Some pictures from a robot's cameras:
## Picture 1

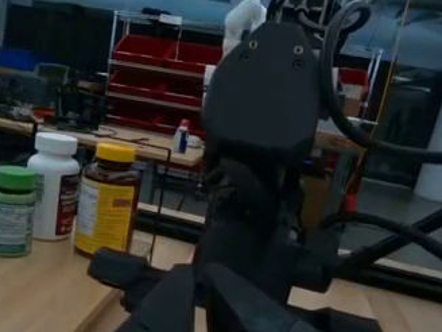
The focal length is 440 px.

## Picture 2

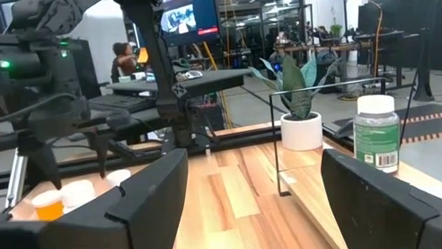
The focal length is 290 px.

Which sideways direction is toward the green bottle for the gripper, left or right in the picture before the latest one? left
